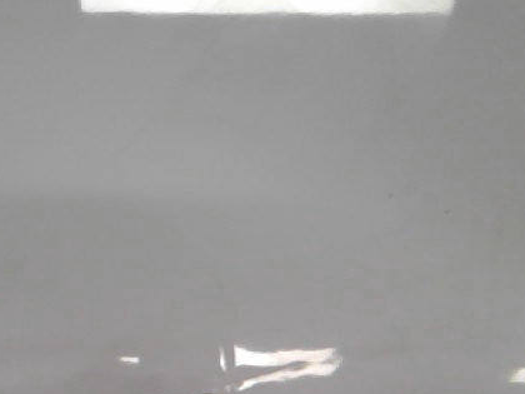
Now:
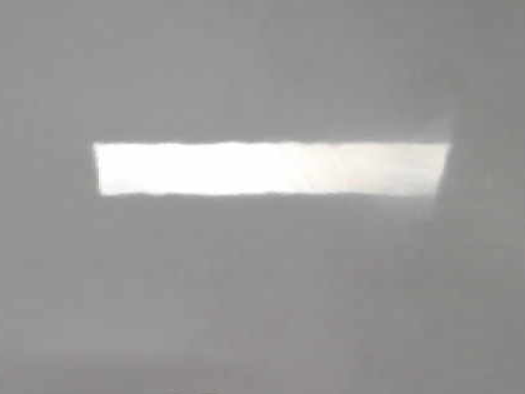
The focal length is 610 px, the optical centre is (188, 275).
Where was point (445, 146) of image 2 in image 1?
out of view
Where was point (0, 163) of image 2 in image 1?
out of view
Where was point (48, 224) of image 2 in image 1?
out of view
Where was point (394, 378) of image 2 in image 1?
[422, 127]
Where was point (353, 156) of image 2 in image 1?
out of view
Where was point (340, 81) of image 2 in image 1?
out of view
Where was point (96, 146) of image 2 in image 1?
out of view
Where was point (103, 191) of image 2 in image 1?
out of view
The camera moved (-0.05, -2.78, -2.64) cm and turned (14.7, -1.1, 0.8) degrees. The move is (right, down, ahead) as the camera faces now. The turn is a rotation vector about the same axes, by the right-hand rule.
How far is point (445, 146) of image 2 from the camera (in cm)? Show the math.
Same point in image 1: out of view, so can't triangulate
Depth by eye ≈ 20.5 cm
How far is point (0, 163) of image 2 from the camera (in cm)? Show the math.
Same point in image 1: out of view, so can't triangulate
Depth by eye ≈ 20.8 cm
